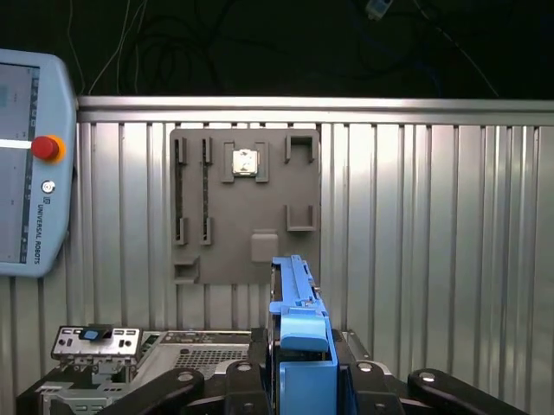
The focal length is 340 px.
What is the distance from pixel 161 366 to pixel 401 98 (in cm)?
46.5

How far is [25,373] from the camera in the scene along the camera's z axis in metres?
0.49

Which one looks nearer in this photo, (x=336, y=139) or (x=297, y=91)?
(x=336, y=139)

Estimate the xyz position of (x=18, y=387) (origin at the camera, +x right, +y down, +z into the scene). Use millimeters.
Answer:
(-376, 256, 493)

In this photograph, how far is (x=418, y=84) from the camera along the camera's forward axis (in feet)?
4.34

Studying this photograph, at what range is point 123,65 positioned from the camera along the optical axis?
129.9 centimetres

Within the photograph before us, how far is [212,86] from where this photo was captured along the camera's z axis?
130.3 cm

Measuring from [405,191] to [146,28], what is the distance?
124.7cm

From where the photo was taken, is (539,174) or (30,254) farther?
(539,174)

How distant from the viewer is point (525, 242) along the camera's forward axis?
0.50m

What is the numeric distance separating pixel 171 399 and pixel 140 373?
1.051ft

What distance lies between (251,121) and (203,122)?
0.222 ft

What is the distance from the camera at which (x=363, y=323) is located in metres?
0.50

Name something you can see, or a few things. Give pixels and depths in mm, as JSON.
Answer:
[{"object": "disk", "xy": [290, 290], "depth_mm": 176}]

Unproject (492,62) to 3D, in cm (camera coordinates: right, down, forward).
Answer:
(84.3, -58.4, 132.3)

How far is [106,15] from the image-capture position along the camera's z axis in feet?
4.24

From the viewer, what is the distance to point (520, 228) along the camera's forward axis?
50.0 centimetres
